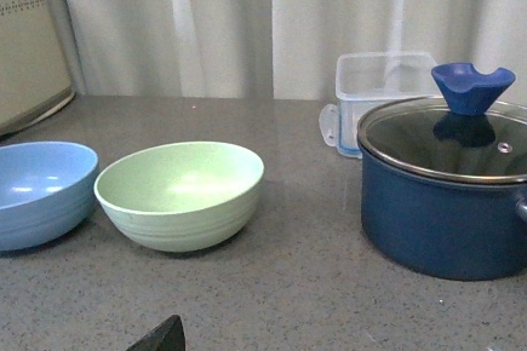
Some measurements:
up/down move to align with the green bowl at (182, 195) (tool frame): 13.0 cm down
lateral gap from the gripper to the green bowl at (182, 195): 14.7 cm left
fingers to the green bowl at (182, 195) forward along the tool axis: 31.7 cm
